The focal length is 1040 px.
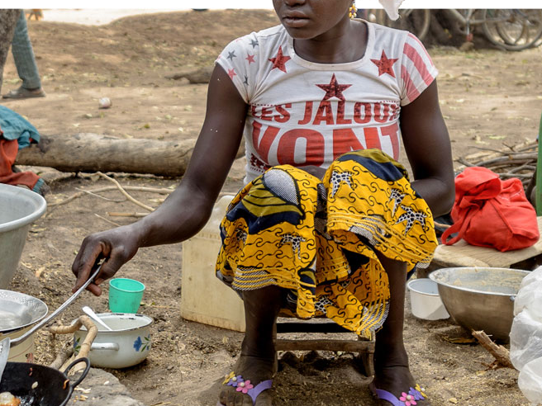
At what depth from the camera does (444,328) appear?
12.2 feet

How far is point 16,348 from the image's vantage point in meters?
2.77

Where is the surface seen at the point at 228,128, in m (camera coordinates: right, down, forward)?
(-0.12, -0.21, 2.88)

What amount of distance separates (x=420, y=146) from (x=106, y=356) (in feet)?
3.81

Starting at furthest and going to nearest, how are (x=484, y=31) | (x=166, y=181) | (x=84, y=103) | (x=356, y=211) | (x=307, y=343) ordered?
(x=484, y=31)
(x=84, y=103)
(x=166, y=181)
(x=307, y=343)
(x=356, y=211)

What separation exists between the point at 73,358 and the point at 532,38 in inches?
526

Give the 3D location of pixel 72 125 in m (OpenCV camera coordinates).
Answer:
(-1.54, -0.60, 8.04)

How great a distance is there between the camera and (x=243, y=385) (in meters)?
2.89

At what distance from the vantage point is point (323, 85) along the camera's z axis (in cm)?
283

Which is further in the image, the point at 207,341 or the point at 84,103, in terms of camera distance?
the point at 84,103

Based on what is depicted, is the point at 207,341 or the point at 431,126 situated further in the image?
the point at 207,341

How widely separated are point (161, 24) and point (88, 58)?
2.35 meters

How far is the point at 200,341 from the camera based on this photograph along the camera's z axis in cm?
357

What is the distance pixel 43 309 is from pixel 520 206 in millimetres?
2134

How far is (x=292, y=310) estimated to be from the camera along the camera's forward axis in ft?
9.70

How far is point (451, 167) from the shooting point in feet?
9.62

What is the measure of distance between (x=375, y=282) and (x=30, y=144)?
368 cm

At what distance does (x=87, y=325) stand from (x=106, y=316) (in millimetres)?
762

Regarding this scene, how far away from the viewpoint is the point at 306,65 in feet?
9.31

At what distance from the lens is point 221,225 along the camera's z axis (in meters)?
2.86

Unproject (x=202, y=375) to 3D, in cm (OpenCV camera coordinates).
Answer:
(-21, 54, 325)

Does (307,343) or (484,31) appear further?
(484,31)

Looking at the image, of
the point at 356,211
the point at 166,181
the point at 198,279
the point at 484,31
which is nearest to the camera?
the point at 356,211
